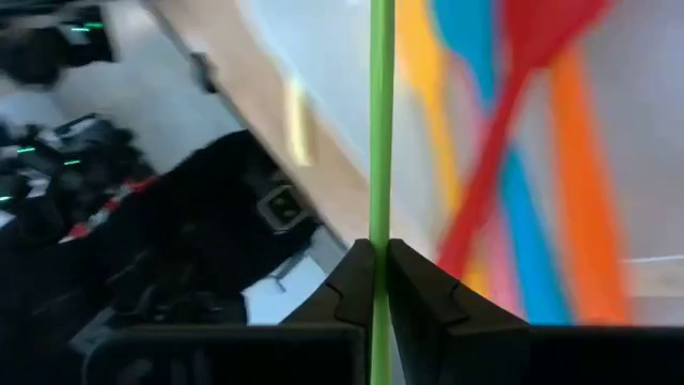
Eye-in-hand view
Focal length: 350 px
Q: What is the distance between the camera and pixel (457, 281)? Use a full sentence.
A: Pixel (457, 281) appears at a camera distance of 74 mm.
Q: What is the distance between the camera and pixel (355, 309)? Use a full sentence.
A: Pixel (355, 309) appears at a camera distance of 62 mm.
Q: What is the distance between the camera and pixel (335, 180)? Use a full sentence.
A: Pixel (335, 180) appears at a camera distance of 364 mm.
